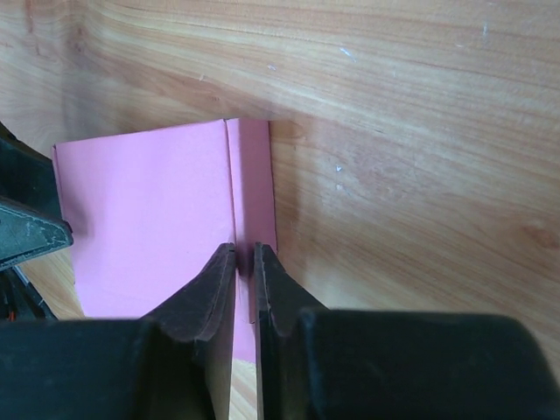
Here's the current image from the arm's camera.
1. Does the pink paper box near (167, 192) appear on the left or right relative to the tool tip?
left
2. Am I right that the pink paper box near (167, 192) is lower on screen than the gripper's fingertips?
no
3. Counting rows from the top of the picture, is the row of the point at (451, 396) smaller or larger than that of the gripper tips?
larger
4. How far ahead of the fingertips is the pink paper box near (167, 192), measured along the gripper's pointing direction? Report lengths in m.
0.028
